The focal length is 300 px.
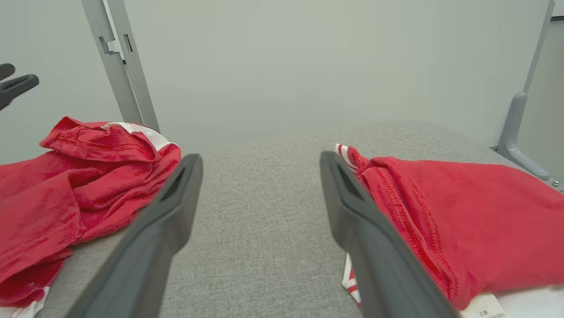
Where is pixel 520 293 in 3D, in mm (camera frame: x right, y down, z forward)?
(154, 87, 209)

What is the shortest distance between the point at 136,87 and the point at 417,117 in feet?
2.282

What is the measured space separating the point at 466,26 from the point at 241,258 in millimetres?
746

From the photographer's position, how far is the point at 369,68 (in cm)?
70.6

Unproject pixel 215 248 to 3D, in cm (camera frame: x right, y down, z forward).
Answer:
(-5.7, 7.7, 25.7)

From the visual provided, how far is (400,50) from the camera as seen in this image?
2.284ft

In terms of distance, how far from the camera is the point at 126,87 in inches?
24.64

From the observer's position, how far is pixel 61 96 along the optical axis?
1.990 ft

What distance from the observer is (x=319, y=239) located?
0.264 metres

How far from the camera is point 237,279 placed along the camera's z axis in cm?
23.2

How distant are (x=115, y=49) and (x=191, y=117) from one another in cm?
21.9

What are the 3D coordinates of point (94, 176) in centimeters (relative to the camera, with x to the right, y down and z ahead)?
(-19.8, 2.0, 29.6)

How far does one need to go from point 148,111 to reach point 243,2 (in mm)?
322

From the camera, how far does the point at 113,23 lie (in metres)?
0.551

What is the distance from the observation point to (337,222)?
92 mm

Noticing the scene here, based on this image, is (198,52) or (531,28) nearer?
(198,52)

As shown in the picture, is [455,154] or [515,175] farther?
[455,154]

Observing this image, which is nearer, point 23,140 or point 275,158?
point 275,158

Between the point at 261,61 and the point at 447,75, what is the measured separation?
0.460 metres

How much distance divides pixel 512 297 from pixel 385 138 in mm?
240

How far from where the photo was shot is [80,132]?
288 mm

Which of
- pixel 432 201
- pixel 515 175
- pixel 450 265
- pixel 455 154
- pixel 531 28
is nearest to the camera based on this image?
pixel 450 265

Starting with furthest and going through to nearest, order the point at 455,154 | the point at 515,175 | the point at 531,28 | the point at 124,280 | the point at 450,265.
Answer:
the point at 531,28
the point at 455,154
the point at 515,175
the point at 450,265
the point at 124,280
